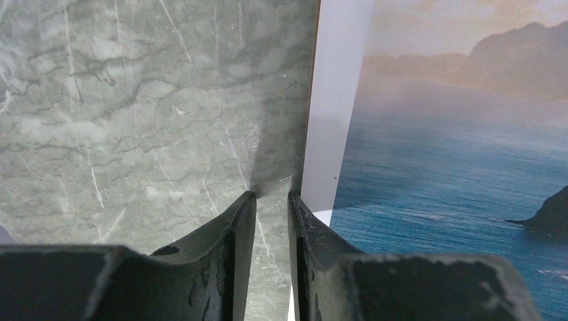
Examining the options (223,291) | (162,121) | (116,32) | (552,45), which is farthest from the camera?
(162,121)

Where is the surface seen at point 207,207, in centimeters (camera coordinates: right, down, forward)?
(-4.3, 2.6, 16.4)

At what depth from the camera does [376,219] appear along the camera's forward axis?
149mm

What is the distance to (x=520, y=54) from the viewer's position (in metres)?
0.10

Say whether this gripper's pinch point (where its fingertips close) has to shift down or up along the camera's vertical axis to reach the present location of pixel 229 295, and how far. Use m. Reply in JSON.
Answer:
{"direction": "down", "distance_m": 0.020}

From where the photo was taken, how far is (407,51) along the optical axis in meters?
0.10

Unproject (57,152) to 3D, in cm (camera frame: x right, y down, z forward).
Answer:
(-12.4, -0.6, 15.6)

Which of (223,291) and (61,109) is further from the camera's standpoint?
(61,109)

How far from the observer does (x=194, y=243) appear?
81 mm

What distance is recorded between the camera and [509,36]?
0.313ft

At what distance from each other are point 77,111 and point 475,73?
0.17 m

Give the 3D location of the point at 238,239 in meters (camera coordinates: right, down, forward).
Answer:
(-0.015, 0.025, 0.095)

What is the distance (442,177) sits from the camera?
5.17 inches

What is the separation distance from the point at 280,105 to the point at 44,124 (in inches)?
4.89

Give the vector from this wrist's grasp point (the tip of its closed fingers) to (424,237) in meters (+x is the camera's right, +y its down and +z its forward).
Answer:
(0.081, 0.022, 0.004)

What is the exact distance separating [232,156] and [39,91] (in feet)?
0.32

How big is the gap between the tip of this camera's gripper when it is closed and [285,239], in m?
0.03

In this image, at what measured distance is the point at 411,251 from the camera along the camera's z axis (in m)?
0.16

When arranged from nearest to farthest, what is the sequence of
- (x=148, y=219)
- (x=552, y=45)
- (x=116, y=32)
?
(x=552, y=45)
(x=116, y=32)
(x=148, y=219)

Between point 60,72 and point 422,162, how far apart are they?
0.17 metres

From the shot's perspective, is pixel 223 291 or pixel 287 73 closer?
pixel 223 291

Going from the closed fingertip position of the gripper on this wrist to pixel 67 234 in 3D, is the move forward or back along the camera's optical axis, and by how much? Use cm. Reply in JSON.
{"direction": "forward", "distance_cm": 4.8}

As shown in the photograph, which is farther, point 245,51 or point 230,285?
point 245,51

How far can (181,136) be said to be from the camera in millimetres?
139

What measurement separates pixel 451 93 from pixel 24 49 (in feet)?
0.59

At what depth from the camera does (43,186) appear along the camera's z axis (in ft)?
0.57

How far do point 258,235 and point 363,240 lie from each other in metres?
0.06
